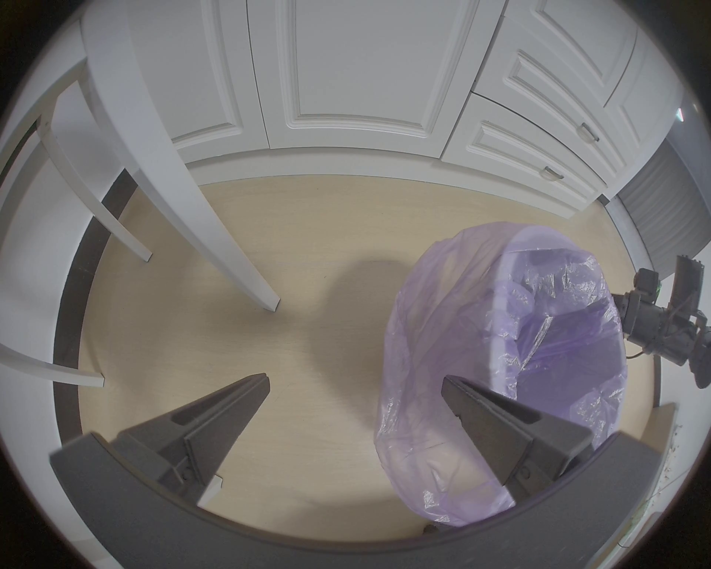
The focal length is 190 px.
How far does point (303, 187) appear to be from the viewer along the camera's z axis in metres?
0.430

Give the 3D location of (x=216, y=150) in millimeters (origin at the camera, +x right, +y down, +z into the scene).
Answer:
(-318, -309, 325)

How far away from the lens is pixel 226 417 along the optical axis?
5.5cm

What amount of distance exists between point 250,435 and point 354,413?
6.69 inches

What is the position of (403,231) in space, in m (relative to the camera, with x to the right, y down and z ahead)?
(0.106, -0.116, 0.403)

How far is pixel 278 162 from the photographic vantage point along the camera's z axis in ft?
1.319

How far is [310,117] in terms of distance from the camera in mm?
305

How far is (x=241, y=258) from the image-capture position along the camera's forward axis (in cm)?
18.3

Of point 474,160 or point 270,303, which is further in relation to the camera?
point 474,160

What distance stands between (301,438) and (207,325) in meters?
0.248

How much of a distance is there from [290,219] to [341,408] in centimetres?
37.3

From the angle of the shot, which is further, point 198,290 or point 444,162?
point 444,162

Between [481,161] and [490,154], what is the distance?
29 millimetres

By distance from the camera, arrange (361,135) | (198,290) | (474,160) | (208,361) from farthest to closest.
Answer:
(474,160), (361,135), (198,290), (208,361)

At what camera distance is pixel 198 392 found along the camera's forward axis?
0.242 m

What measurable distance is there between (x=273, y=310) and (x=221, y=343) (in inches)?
4.31

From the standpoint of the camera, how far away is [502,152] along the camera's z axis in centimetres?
35.7

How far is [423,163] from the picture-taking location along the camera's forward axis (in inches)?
16.72

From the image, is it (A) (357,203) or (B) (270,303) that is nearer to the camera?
(B) (270,303)

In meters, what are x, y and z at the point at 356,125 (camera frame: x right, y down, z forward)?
(0.005, -0.332, 0.330)

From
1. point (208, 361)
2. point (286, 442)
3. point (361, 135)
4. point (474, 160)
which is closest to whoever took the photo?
point (286, 442)

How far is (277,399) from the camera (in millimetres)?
258

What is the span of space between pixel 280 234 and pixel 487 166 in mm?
559
